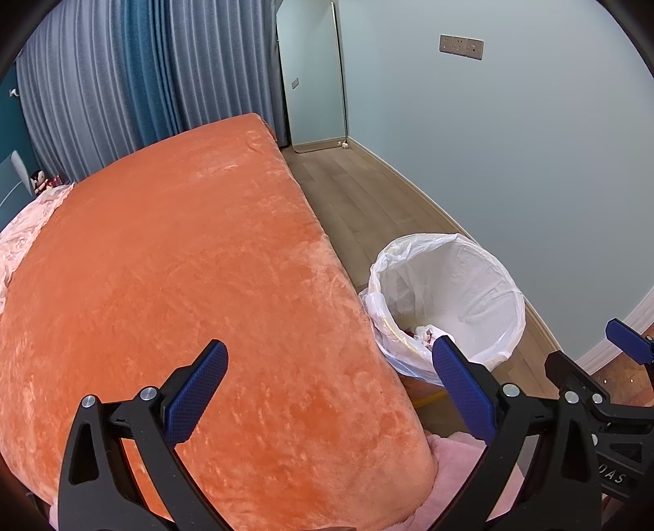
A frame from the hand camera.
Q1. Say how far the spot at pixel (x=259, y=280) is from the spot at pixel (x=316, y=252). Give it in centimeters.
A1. 10.8 centimeters

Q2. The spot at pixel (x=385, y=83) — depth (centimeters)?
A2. 120.7 centimeters

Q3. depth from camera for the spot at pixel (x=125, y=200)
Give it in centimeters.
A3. 63.3 centimeters

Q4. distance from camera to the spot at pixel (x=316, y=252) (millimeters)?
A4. 429 millimeters

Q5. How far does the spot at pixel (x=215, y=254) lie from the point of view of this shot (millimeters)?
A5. 429 millimeters

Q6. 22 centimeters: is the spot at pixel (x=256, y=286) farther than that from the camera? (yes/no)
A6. yes

